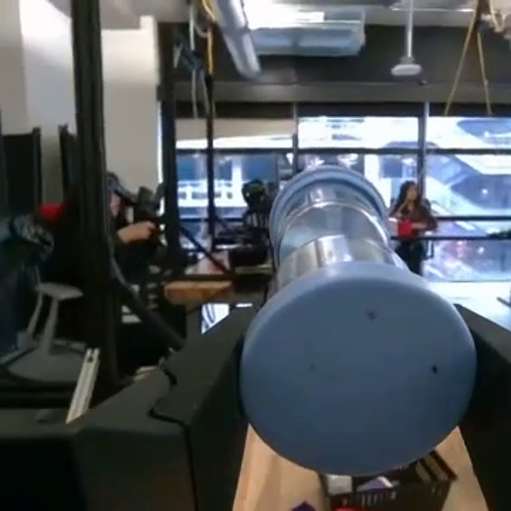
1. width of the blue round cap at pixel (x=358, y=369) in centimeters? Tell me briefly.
4.2 centimeters or so.
